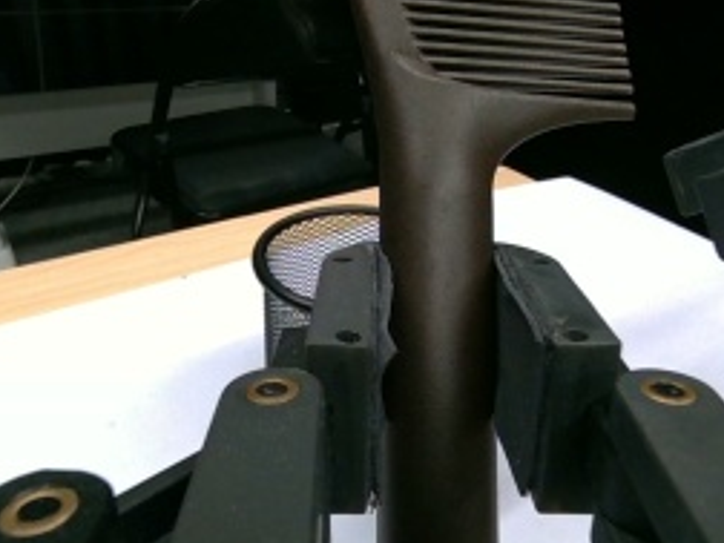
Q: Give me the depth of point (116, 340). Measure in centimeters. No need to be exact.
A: 36 centimeters
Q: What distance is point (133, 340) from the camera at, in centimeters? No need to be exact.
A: 36 centimeters
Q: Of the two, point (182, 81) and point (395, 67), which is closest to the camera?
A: Point (395, 67)
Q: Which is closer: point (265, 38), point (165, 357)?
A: Point (165, 357)
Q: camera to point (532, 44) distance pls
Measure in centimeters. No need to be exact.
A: 10 centimeters
